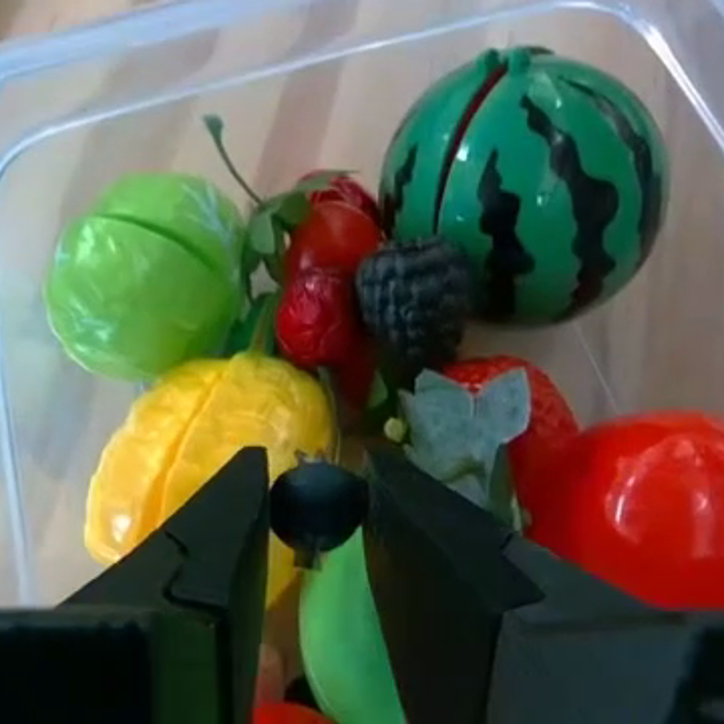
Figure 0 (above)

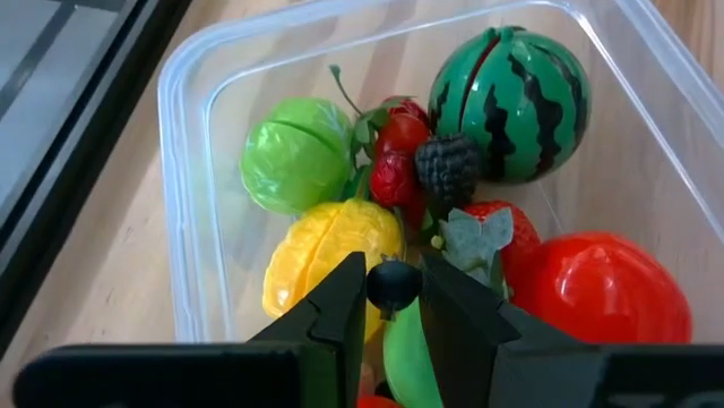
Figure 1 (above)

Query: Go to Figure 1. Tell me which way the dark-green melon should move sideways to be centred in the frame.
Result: left
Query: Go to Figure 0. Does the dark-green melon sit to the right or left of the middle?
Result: right
